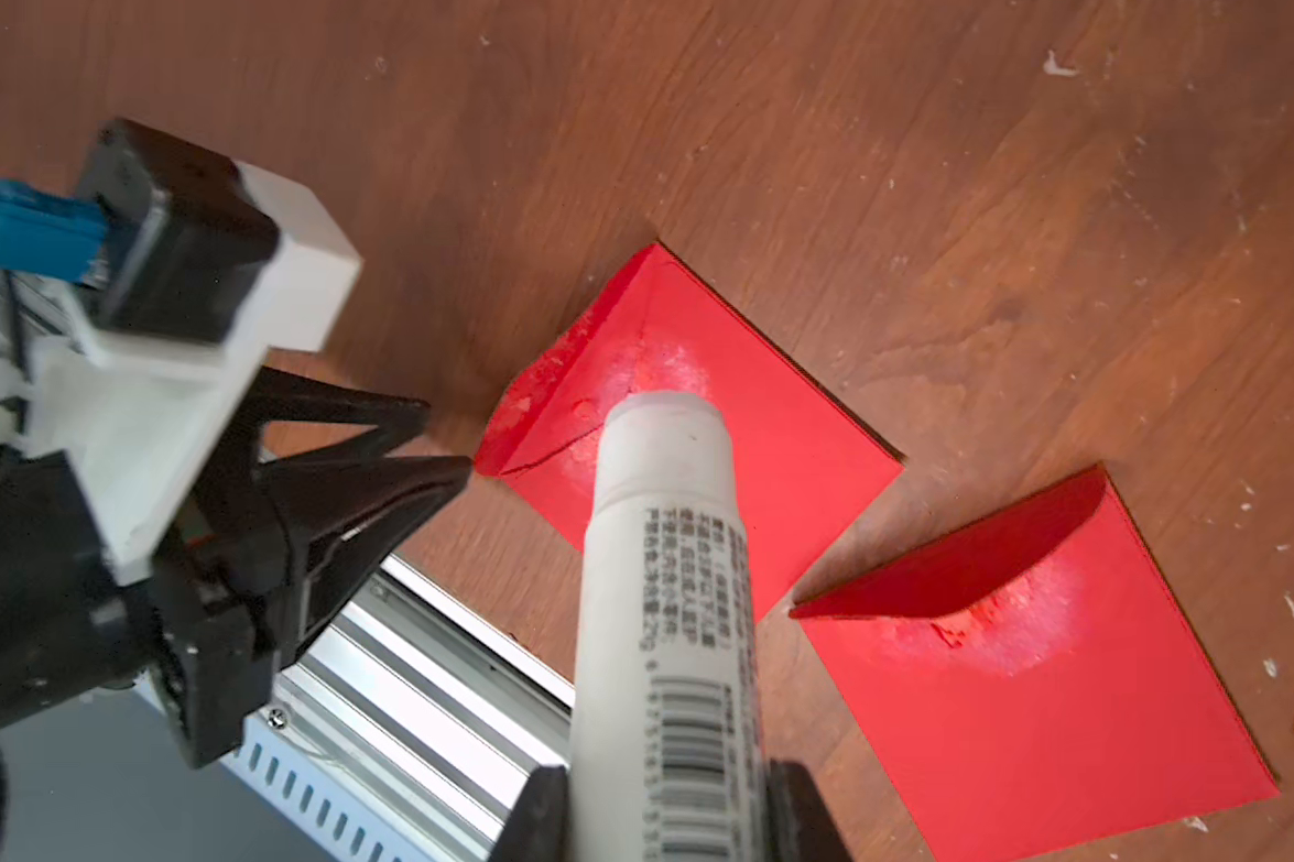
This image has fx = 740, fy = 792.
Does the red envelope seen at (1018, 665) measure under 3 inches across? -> no
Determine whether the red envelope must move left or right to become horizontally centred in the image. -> left
